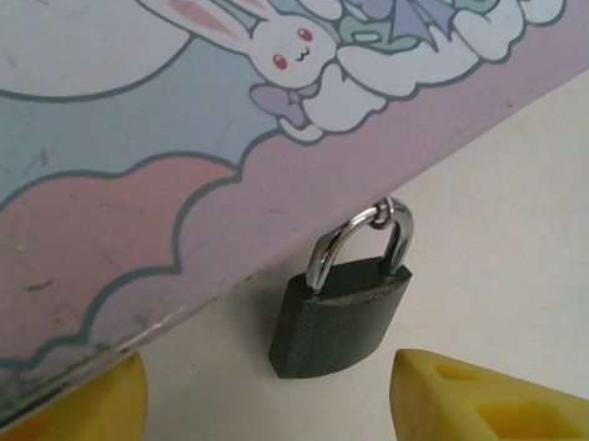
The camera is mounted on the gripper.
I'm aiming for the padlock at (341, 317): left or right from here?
Right
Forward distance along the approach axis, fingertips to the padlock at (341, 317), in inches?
0.8in
